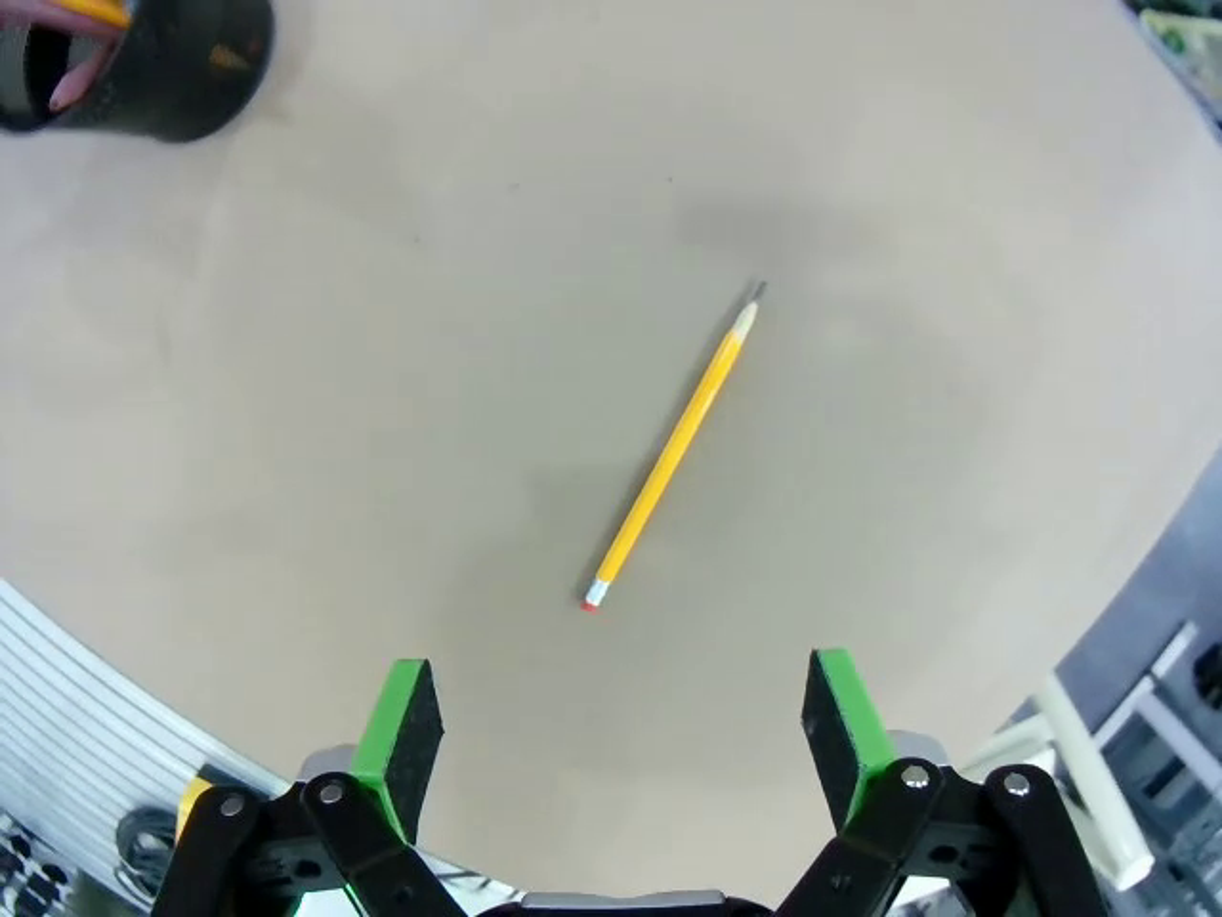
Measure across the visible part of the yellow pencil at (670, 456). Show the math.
Actual size ≈ 15.9 cm
Endpoints: (587, 610), (764, 285)
Apparent size = √((764 - 587)² + (610 - 285)²) = 370 px
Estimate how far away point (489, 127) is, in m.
0.240
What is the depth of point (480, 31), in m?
0.225
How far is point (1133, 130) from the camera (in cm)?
23.2
